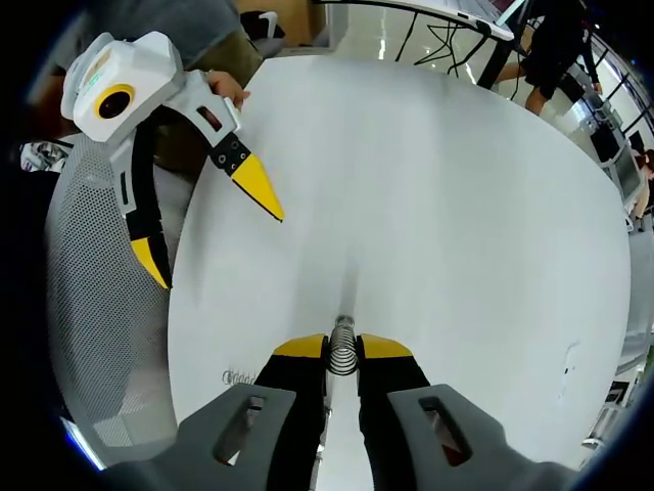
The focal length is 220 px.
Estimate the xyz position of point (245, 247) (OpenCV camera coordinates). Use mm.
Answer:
(-88, 5, 198)

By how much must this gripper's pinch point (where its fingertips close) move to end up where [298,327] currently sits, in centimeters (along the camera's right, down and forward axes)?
(-3.7, 1.5, 5.4)

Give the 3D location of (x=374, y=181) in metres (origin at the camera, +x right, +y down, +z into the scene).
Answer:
(0.038, -0.060, 0.209)

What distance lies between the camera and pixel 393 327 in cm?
17.6

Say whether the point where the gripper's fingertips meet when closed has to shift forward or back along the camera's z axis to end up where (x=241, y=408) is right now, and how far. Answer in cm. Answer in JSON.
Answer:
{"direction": "back", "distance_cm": 8.0}

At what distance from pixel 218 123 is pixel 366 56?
31.5cm

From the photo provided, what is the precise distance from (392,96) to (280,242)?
24.0cm

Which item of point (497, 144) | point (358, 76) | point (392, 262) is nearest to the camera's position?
point (392, 262)

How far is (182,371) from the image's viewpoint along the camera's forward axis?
0.167 metres

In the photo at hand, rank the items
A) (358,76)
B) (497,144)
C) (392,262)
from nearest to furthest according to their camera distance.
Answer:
(392,262)
(497,144)
(358,76)

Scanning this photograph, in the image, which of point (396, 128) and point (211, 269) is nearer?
point (211, 269)

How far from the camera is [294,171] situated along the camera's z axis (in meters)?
0.214

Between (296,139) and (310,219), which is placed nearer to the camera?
(310,219)

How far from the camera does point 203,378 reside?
0.544ft

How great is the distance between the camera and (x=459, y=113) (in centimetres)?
23.3

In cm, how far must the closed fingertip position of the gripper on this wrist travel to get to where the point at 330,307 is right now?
5.8

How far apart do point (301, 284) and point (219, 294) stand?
8.7 cm

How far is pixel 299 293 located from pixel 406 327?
0.100 metres

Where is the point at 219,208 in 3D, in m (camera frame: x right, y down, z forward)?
(-0.127, -0.036, 0.208)

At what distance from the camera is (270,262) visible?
193 millimetres

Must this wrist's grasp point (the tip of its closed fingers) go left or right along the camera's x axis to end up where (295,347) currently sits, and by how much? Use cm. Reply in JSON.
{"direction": "left", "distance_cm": 2.2}

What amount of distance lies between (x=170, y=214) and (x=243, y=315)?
14.4 centimetres

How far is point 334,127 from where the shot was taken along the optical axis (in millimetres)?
227

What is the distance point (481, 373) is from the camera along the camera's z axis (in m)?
0.158

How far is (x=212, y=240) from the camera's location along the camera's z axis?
0.200 metres

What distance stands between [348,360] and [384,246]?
0.121 metres

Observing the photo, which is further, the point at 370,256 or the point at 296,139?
the point at 296,139
